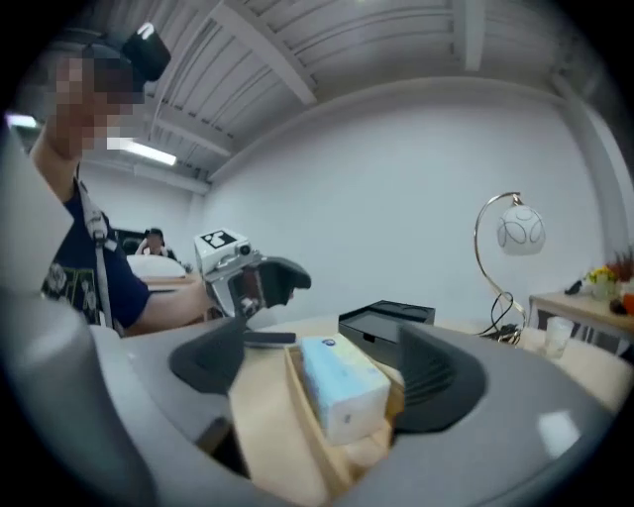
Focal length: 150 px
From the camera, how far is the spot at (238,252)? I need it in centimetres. Depth: 23.7 cm.
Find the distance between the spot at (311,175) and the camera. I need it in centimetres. 131.5 cm or so.
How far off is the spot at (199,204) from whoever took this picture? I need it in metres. Roughly 3.135 m from the viewpoint.
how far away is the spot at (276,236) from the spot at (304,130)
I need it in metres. About 1.247 m apart.
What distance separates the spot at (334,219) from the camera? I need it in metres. Roughly 1.167 m.
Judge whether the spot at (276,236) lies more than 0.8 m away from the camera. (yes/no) Yes
